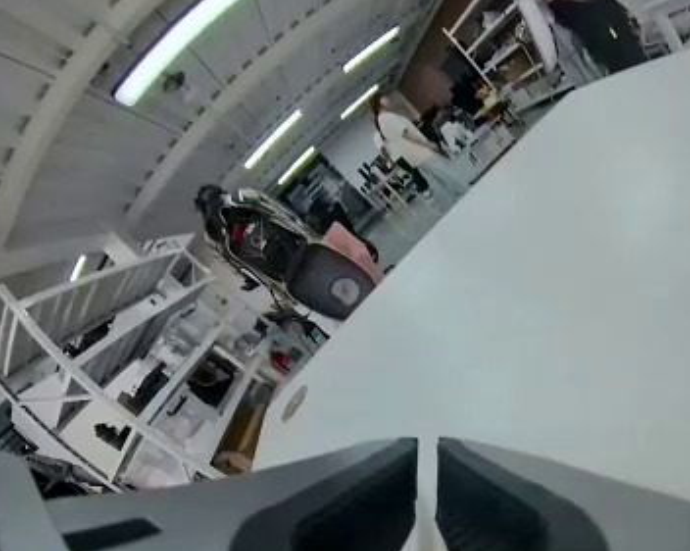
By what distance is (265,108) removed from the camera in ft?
14.635

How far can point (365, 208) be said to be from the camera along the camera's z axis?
554.8 cm

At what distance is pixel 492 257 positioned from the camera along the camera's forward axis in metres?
0.264

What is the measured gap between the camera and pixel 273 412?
0.462 meters

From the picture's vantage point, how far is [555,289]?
0.169m

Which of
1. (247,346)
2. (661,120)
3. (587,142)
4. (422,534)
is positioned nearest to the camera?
(422,534)

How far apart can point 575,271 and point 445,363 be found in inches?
4.76

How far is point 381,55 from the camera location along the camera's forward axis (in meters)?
5.121

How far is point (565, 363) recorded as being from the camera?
127mm

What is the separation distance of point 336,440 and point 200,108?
13.348ft

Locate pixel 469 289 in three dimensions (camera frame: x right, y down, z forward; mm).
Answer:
(116, 12, 259)

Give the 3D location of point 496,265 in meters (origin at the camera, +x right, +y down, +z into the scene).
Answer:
(0.139, -0.010, 0.249)

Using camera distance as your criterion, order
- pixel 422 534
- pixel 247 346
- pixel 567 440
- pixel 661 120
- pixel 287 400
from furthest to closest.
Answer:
pixel 247 346 > pixel 287 400 > pixel 661 120 > pixel 422 534 > pixel 567 440

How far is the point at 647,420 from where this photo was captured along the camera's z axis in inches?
2.82

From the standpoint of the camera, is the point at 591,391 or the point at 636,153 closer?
the point at 591,391

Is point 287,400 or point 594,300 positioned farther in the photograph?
point 287,400

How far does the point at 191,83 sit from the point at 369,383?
12.064ft

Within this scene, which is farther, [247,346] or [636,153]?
[247,346]

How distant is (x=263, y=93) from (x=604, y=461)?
4.938 m

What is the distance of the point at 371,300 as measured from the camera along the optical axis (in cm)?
45.1

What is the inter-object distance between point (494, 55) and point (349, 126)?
2.871 meters

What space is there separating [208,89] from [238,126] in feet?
3.786

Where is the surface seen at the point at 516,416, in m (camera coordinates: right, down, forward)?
(0.091, 0.078, 0.132)
